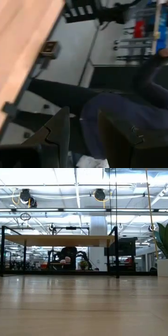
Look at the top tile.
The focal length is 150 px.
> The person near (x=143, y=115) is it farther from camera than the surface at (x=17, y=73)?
Yes
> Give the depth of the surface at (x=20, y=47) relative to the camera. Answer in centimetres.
35.8 centimetres
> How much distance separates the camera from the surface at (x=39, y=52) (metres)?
0.420 metres
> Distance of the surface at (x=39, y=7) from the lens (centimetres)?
41.1 centimetres
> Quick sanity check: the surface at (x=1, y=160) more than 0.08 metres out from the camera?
No
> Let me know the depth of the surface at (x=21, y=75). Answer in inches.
14.4 inches
